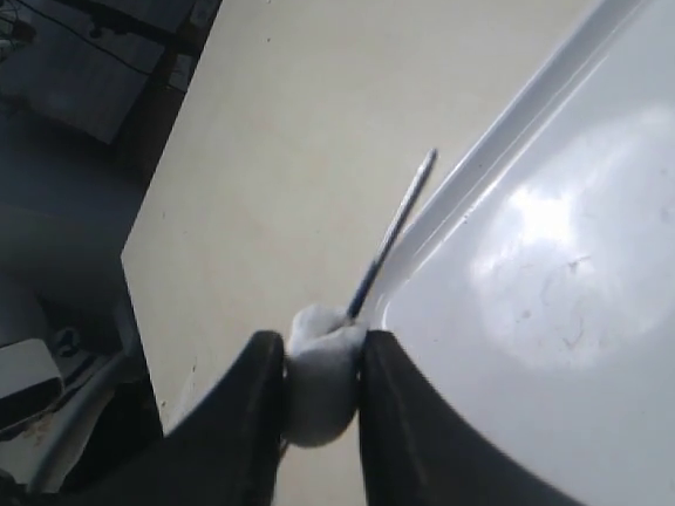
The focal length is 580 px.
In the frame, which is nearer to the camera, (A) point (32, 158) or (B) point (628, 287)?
(B) point (628, 287)

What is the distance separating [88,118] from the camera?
5.600 feet

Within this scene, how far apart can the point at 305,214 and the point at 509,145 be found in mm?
188

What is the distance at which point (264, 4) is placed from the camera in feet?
2.100

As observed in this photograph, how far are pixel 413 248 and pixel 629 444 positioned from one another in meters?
0.140

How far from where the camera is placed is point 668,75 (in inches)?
8.47

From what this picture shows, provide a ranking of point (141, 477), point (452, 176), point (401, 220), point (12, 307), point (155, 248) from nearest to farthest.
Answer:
point (141, 477)
point (452, 176)
point (401, 220)
point (155, 248)
point (12, 307)

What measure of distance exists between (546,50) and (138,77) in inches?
59.98

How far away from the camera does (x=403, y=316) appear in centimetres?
30.4

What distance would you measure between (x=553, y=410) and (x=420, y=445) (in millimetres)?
164

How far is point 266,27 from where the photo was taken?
612 mm

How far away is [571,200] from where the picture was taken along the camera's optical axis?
23.7cm

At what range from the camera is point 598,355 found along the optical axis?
213mm

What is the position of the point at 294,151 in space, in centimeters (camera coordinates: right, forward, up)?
(-3.5, 47.0, 8.4)

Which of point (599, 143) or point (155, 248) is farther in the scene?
point (155, 248)

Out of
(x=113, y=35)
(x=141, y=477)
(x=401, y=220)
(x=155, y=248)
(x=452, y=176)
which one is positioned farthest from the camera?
(x=113, y=35)

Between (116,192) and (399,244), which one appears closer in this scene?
(399,244)

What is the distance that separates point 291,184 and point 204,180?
0.222m

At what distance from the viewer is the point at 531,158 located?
0.852 ft

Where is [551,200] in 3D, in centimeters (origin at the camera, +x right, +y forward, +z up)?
(9.0, 24.5, 2.2)

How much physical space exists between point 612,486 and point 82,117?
179.9 centimetres

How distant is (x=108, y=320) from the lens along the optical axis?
4.574 feet

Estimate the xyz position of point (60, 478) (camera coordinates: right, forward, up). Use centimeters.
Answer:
(-53.0, 113.3, -43.0)
